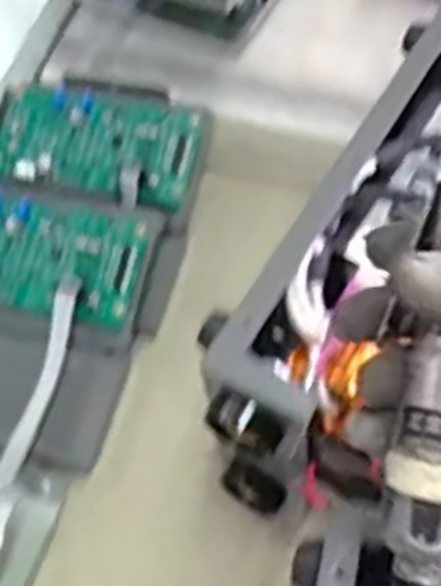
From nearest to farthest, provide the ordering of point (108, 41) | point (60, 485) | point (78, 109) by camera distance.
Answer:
1. point (60, 485)
2. point (78, 109)
3. point (108, 41)

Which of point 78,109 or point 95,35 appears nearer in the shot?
point 78,109

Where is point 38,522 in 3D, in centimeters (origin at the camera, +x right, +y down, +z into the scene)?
(-10.2, 12.9, 58.3)

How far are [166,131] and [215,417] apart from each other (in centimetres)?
25.9

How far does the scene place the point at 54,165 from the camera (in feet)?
2.210

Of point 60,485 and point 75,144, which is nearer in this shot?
point 60,485

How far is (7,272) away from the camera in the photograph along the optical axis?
634mm

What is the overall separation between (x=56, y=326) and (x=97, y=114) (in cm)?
15.6

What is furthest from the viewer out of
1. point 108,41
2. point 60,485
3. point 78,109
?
point 108,41

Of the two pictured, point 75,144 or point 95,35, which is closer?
point 75,144

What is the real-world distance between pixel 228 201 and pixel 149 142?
68 millimetres

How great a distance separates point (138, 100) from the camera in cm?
68.8

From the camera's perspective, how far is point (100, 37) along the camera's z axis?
77.3 centimetres

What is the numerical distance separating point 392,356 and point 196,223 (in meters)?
0.346

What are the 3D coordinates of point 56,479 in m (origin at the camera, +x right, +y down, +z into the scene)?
(-0.095, 0.108, 0.595)

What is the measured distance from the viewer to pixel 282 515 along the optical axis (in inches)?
22.12

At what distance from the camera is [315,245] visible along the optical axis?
0.499 m

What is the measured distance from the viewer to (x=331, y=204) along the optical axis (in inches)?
20.02

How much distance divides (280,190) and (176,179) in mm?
73

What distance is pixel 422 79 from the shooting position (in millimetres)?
533

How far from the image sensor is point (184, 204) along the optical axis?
678mm

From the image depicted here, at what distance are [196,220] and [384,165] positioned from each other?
19.1 cm

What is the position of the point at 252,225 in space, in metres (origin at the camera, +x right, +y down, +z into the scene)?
(0.021, -0.046, 0.661)
